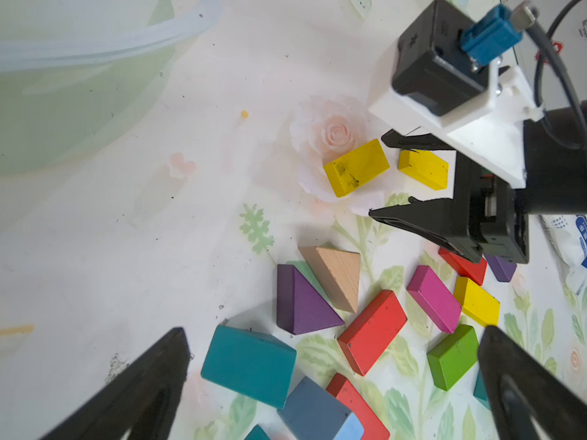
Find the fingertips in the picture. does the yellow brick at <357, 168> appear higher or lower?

Higher

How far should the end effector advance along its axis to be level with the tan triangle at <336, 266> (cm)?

10.6 centimeters

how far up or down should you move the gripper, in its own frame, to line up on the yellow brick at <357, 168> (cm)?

Down: 2.7 centimeters

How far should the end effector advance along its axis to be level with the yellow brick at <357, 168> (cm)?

18.2 centimeters

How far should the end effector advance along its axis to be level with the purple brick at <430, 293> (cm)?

14.6 centimeters

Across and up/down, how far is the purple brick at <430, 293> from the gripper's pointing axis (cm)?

Right: 9.0 centimeters, then down: 13.4 centimeters

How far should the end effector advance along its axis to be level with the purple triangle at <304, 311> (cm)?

7.7 centimeters

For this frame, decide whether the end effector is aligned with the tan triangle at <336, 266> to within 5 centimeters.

No

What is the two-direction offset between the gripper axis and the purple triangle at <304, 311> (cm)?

Left: 2.3 centimeters, then down: 7.7 centimeters

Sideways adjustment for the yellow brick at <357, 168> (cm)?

Right: 1.8 centimeters

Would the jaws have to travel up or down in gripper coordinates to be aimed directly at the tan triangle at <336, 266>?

Down

